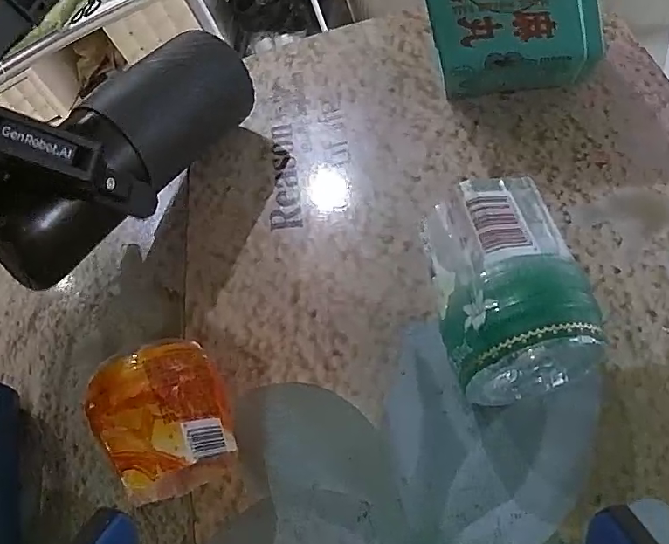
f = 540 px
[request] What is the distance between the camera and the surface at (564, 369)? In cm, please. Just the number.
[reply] 19.5
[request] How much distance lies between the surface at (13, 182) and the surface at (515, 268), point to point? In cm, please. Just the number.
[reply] 22.7
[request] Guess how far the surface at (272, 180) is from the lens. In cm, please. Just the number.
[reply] 32.5
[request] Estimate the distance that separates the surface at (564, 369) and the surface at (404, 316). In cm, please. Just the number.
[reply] 8.5
